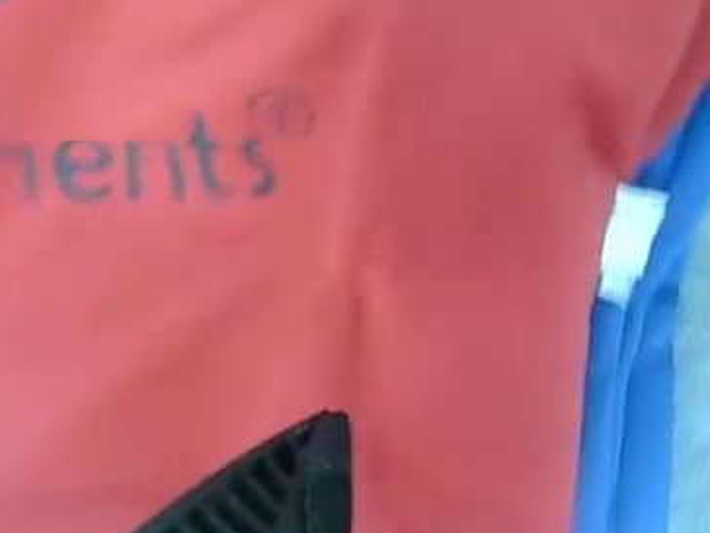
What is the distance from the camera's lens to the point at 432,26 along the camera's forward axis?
16.0 centimetres

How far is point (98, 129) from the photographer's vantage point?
0.171m

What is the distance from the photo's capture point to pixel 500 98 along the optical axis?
0.529 ft

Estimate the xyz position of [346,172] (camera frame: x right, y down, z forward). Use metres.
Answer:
(-0.002, -0.018, 0.167)

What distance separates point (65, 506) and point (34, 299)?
0.042 metres

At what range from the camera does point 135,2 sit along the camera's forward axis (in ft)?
0.553

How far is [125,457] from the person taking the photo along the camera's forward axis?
0.579 ft

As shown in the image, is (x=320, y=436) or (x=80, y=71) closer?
(x=320, y=436)

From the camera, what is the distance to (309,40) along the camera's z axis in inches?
6.45

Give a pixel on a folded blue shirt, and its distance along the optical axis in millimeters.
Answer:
(652,356), 186 millimeters

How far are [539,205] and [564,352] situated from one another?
1.14 inches

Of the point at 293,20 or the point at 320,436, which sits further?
the point at 293,20

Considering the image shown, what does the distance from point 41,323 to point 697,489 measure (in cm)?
16.0

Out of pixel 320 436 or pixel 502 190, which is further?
pixel 502 190

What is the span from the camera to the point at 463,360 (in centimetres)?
17.0

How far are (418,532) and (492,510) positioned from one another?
16mm

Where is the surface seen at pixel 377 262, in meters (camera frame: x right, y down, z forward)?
(0.004, -0.001, 0.167)

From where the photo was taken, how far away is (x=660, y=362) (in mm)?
187
